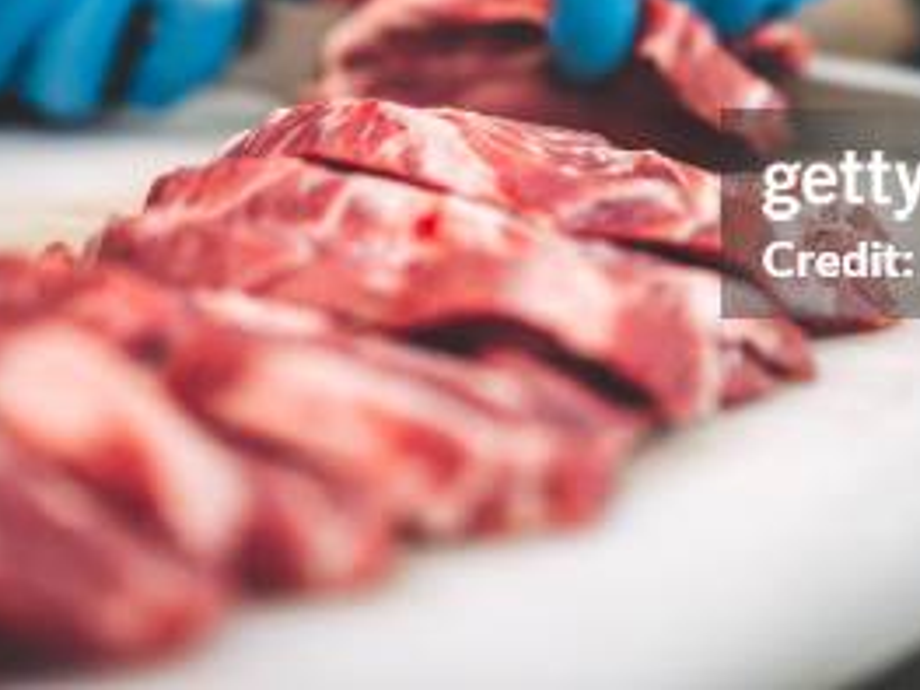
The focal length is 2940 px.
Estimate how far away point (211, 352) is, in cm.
66.2
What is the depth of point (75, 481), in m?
0.640
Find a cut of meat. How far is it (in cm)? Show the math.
Location: (449, 271)
Edge pixels: (113, 222), (806, 362)
Apparent span = √((806 - 113)² + (362 - 222)²) = 707 px
Actual span ≈ 17.5 cm
Depth = focal length × actual span / apparent span = 2940 × 17.5 / 707 = 72.8 cm
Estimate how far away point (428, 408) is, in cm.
66.1
